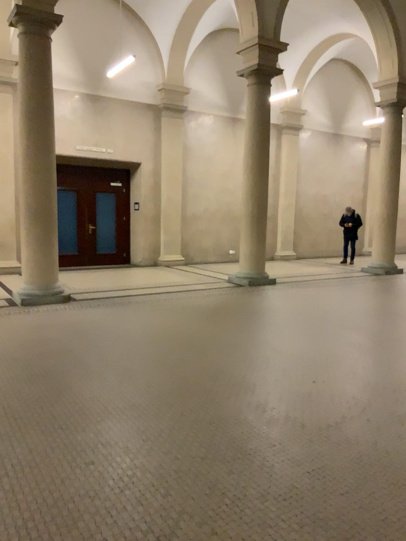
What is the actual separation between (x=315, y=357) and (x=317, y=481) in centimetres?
203

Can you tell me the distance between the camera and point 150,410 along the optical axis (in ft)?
10.4

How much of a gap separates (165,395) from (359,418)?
1.41m

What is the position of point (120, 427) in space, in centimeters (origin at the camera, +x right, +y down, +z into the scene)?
(-53, 105, 291)

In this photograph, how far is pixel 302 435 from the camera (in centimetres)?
285

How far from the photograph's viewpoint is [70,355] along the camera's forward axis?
4.30 metres

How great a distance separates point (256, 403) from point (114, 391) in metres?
1.09

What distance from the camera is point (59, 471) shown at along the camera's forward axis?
2402 mm

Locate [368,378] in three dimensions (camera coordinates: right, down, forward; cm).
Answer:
(141, 97, 384)

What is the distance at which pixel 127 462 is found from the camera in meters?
2.50

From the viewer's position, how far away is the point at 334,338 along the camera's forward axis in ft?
16.1

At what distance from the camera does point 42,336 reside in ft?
16.1

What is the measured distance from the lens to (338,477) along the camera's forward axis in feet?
7.91

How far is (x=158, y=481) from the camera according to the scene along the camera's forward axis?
2.33 m

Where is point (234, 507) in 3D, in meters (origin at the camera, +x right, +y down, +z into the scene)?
(0.16, 1.16, 2.15)

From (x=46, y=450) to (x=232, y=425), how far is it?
1.16 meters
